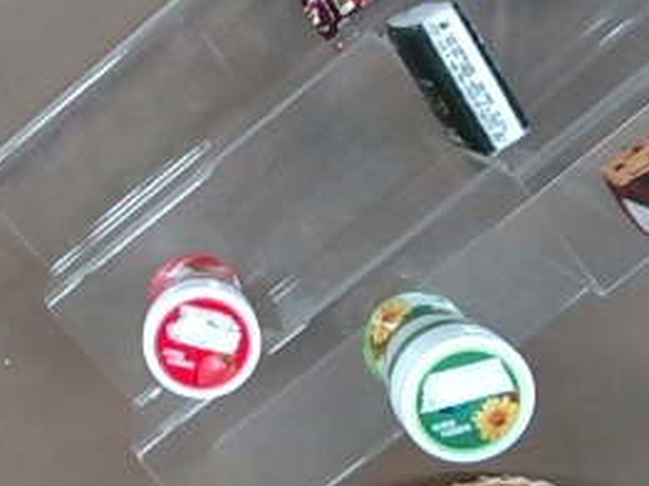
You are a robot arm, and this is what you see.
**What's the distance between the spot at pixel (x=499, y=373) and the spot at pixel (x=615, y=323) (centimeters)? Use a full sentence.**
A straight line from the spot at pixel (x=499, y=373) to the spot at pixel (x=615, y=323) would be 30.5 cm long.

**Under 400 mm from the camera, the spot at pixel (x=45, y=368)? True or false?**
False

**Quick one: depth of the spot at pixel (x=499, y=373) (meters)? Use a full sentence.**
Looking through the camera, the spot at pixel (x=499, y=373) is about 0.384 m away.

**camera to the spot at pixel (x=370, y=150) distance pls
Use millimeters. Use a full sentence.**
The spot at pixel (x=370, y=150) sits 611 mm from the camera.

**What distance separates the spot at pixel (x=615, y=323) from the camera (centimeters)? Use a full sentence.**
The camera is separated from the spot at pixel (x=615, y=323) by 66.5 cm.

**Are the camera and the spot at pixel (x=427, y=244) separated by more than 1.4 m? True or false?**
False

